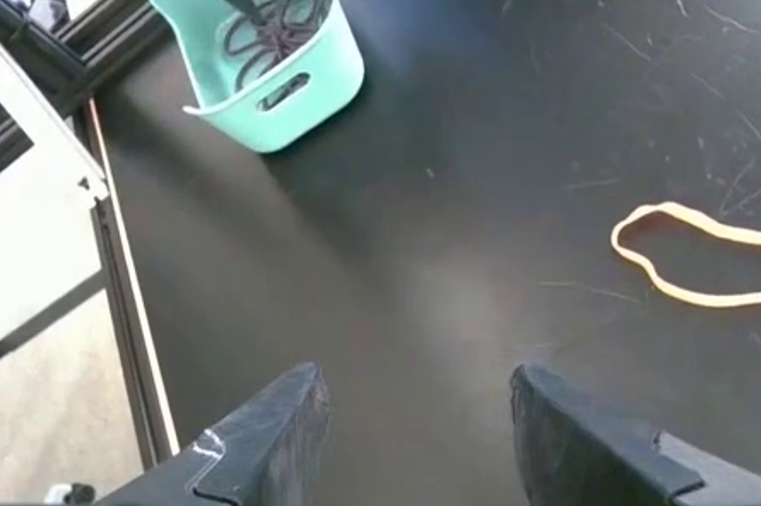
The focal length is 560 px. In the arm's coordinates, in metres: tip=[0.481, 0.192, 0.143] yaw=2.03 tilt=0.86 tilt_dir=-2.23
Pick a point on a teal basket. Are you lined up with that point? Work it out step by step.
Teal basket: pixel (325, 62)
Spot straight below the gripper: (559, 461)
Error right in the picture: about -0.089 m
Error up in the picture: about 0.206 m
Picture right, in the arm's axes = (cos(yaw), sin(yaw)) = (cos(2.03), sin(2.03)) = (-0.443, 0.896)
Picture up, in the arm's axes = (-sin(yaw), cos(yaw)) = (-0.896, -0.443)
Move = error right * picture right + error up * picture up = -0.089 * (-0.443, 0.896) + 0.206 * (-0.896, -0.443) = (-0.145, -0.171) m
New position = tip + move = (0.481, 0.192) + (-0.145, -0.171) = (0.336, 0.021) m
Length of the move = sqrt((-0.145)^2 + (-0.171)^2) = 0.224 m
Lined up (within 0.02 m)? 0.224 >= 0.02, so no
